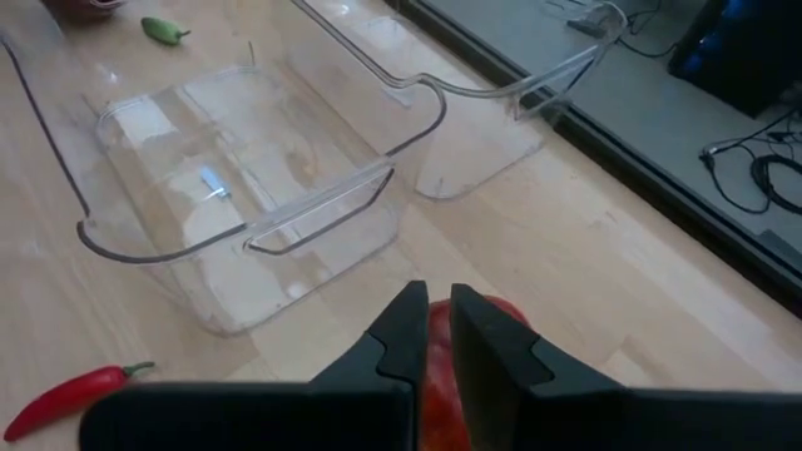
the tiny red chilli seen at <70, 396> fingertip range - 8.1 in
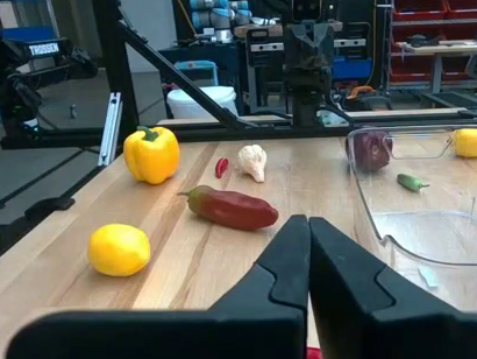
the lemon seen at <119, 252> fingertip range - 11.8 in
